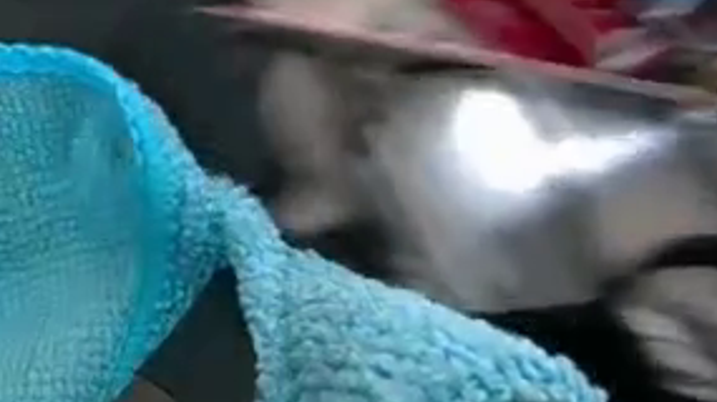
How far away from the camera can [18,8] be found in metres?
0.11

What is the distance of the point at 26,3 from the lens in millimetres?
113

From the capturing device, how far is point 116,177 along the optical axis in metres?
0.10

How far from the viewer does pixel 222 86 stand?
0.374 ft

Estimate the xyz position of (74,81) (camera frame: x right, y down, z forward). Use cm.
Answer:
(-3.7, -1.6, 10.2)

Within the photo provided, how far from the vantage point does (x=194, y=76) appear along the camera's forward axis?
0.369 feet

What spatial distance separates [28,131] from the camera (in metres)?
0.10

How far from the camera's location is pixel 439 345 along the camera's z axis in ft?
0.26

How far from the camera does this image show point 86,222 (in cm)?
9.7

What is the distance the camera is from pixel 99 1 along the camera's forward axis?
0.367ft

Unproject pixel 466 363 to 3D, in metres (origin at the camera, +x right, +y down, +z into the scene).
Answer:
(0.009, 0.014, 0.076)
